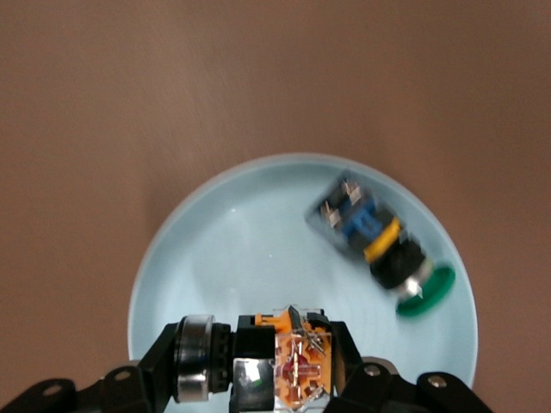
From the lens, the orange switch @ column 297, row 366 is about 12.9 centimeters away.
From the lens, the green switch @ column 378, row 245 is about 16.1 centimeters away.
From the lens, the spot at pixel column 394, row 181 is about 20.2 centimeters away.
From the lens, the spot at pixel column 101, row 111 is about 20.7 centimeters away.
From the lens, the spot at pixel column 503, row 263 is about 19.7 centimeters away.
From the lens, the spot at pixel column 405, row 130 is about 20.5 centimeters away.
